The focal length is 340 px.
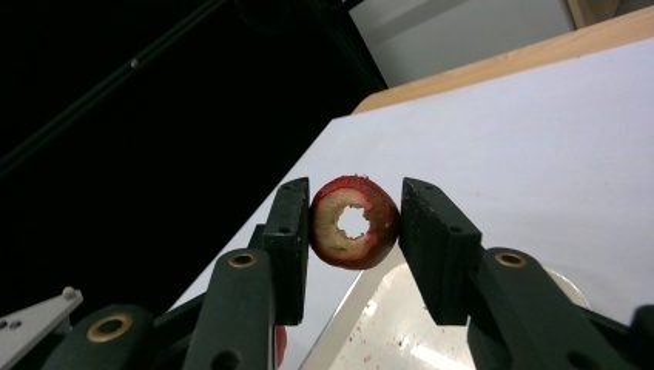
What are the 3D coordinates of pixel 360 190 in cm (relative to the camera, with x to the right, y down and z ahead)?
(0.9, 0.1, 8.6)

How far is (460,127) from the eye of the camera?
358 millimetres

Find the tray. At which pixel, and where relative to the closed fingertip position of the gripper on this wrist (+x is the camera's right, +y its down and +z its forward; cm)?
(401, 330), offset (4.2, 9.1, 11.1)

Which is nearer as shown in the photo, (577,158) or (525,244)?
(525,244)

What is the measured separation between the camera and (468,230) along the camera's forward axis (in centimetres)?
6.9

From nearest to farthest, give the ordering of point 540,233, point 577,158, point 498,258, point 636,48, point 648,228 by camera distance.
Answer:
point 498,258 < point 648,228 < point 540,233 < point 577,158 < point 636,48

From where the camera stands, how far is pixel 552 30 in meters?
1.261

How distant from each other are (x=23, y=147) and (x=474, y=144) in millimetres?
1208

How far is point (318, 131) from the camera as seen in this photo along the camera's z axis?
156.7cm

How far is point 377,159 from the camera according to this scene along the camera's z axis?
0.427 m

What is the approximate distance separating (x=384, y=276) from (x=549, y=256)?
0.380 ft

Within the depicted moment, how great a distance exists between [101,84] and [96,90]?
0.025m

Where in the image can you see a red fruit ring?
[335, 245]

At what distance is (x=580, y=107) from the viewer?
0.267 meters

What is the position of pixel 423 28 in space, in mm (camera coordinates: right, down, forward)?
(446, -719, 1535)

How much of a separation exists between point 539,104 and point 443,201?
284 millimetres

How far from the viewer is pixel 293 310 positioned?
74 mm

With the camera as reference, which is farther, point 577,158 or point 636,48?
point 636,48

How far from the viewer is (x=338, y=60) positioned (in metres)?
1.547
